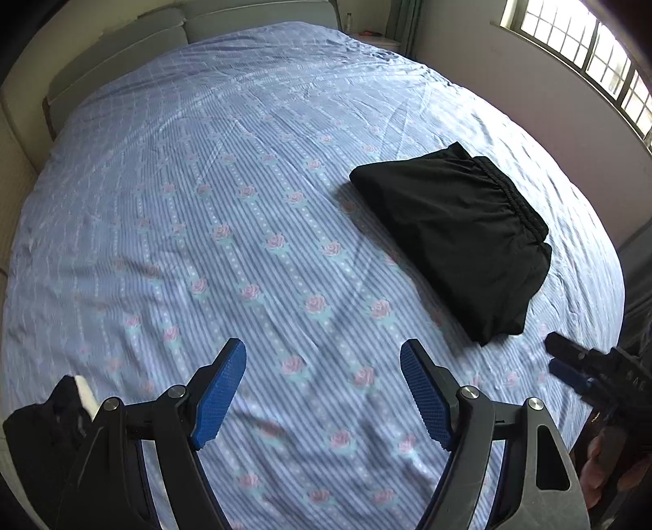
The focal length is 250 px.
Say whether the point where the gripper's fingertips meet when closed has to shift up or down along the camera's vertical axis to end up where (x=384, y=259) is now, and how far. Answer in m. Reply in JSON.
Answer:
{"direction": "up", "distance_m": 0.054}

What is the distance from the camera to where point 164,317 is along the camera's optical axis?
0.239 m

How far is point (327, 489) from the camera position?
6.99 inches

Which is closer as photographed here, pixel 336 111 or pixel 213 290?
pixel 213 290

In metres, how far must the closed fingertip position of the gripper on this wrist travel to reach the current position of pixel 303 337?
0.117

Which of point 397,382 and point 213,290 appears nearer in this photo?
point 397,382

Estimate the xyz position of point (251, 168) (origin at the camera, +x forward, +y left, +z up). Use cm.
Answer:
(33.6, 10.6, 15.9)

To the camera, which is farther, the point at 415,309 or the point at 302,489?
the point at 415,309

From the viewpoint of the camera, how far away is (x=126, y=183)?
33.2 cm

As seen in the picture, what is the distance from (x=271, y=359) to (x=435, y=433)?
187 millimetres

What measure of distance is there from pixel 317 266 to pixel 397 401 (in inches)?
6.54

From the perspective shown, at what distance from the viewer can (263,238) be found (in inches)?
11.33

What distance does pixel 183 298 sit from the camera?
251 millimetres

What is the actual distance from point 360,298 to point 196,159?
0.344m

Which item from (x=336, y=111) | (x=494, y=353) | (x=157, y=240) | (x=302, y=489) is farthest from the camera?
(x=336, y=111)

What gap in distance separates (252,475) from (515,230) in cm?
47.6

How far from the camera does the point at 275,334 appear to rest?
0.793ft

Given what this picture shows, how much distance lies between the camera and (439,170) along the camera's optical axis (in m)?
0.341

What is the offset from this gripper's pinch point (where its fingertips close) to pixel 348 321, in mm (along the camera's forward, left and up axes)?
(119, -26, -12)

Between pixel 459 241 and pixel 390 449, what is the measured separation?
25.5cm

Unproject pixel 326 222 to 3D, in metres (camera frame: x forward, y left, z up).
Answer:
(0.301, -0.005, 0.065)

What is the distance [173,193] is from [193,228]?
0.294ft

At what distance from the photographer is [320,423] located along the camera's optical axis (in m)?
0.207

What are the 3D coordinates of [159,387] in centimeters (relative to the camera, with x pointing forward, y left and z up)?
(20.6, 17.3, -11.9)

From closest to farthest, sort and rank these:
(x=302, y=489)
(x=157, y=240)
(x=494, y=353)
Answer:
(x=302, y=489)
(x=494, y=353)
(x=157, y=240)

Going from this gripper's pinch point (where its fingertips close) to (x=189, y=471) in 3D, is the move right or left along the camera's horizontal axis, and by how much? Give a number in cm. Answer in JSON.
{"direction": "left", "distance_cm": 3.3}

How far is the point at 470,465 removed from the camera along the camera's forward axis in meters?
0.042
